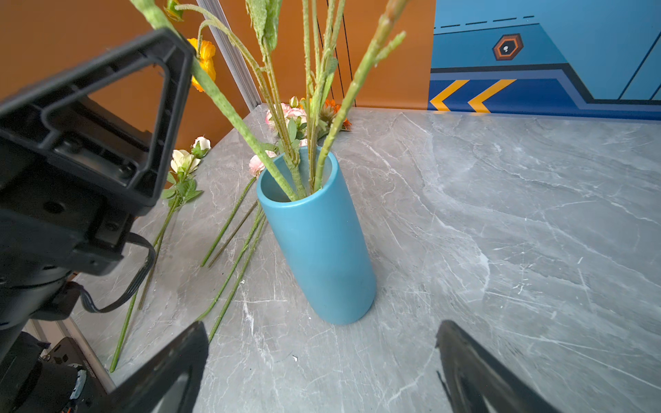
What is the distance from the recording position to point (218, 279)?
411 millimetres

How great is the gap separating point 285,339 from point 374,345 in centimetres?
12.0

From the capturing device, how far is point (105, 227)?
0.12 m

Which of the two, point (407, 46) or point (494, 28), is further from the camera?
point (407, 46)

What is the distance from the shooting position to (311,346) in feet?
1.01

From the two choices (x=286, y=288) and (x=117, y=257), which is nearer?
(x=117, y=257)

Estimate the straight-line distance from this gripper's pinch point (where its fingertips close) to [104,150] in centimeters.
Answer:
13.2

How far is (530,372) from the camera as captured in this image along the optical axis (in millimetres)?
240

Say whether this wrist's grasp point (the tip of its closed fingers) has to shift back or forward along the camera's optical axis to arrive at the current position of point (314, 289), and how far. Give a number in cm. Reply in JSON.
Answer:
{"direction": "forward", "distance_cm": 15.3}

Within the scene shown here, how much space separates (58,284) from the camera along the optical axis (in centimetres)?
14.8

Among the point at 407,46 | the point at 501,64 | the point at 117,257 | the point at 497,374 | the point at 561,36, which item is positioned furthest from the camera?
the point at 407,46

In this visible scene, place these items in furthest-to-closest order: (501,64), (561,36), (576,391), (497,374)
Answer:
(501,64) → (561,36) → (576,391) → (497,374)

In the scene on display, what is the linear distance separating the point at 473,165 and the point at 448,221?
5.27 inches

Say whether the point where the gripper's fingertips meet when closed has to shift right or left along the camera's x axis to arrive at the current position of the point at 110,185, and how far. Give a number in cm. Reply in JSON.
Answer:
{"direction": "left", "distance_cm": 10.5}

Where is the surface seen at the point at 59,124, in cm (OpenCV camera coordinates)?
(-11.4, -3.1, 10.1)

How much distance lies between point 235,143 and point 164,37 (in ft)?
2.08

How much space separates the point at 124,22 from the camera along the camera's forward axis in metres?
0.54

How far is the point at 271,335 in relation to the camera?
328 millimetres

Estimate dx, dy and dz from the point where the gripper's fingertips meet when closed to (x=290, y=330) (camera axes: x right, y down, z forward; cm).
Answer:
(-4.4, 12.2, 23.1)

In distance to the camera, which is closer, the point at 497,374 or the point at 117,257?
the point at 497,374

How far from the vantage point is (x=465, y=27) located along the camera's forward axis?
0.46 meters

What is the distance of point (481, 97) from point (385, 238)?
404mm

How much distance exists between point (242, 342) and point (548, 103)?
701 millimetres

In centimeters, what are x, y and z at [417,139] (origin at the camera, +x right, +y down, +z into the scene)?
(21.0, -12.4, 51.1)

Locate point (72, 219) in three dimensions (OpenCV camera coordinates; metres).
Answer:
(-0.119, 0.009, 0.110)

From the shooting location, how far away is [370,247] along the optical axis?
37.5 centimetres

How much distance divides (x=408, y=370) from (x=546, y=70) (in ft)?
1.82
